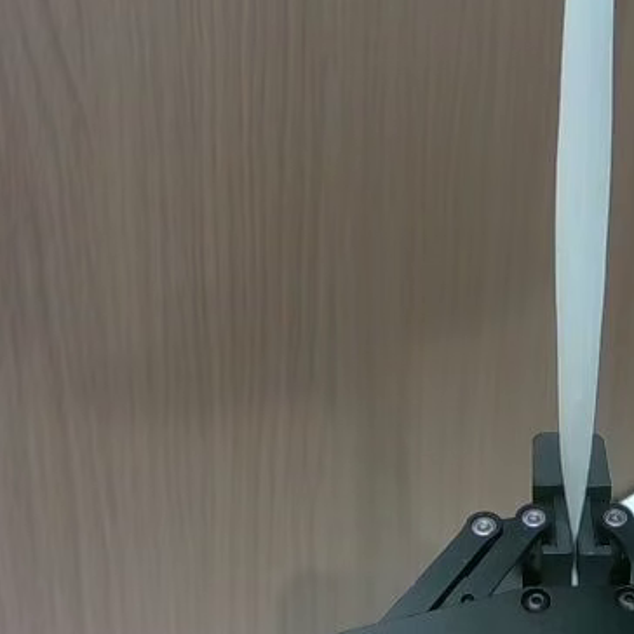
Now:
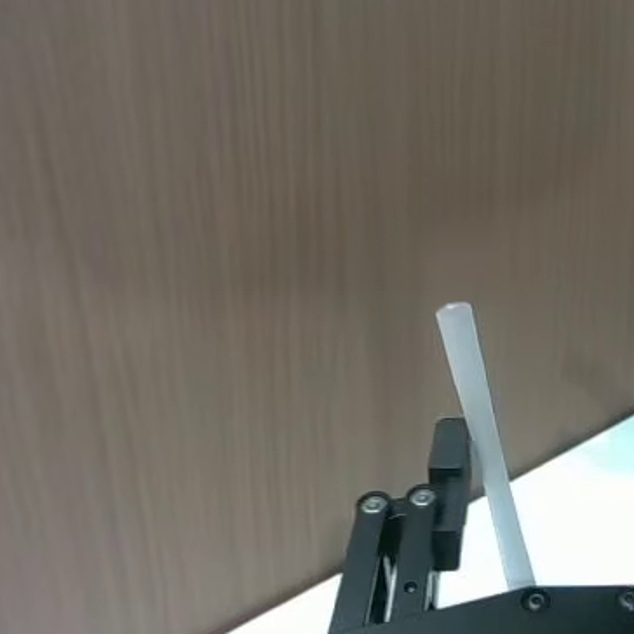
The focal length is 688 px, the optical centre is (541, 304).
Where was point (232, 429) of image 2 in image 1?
[213, 542]
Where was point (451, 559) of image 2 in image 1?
on the gripper
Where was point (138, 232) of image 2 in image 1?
[130, 349]
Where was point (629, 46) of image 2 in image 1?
[619, 146]
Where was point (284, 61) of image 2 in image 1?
[285, 176]
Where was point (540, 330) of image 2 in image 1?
[526, 424]
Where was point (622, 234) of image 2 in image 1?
[609, 325]
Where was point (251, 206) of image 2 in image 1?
[245, 317]
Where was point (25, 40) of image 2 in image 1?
[31, 169]
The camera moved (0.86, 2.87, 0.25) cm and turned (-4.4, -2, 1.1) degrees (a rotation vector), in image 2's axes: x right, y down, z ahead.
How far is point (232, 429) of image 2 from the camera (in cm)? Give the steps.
Same point in image 1: (213, 542)
Lens distortion: small
With the camera's turn undone = (213, 542) rotated by (4.4, 2, -1.1) degrees = (253, 487)
Shift in y = 487 - 429 = 58 px
Pixels from centre = 487 - 304 = 183 px
Depth = (focal length * move down - pixels from centre * move ahead) / shift = (688 * 2.87 - 183 * 0.25) / 58 = (1974.56 - 45.75) / 58 = 1928.81 / 58 = 33.3 cm
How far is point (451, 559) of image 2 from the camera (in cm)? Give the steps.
Same point in image 1: it moves with the camera, so can't triangulate
Depth ~ 14.1 cm
